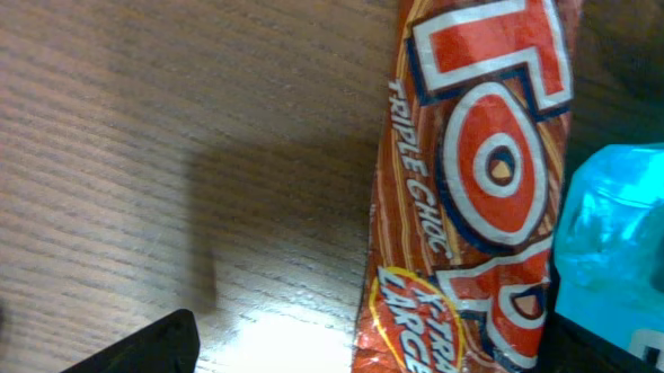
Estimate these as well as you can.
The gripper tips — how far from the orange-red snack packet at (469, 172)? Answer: 5.0 centimetres
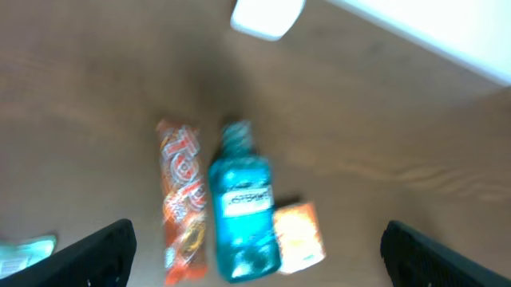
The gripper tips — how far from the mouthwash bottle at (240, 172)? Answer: 20.5 centimetres
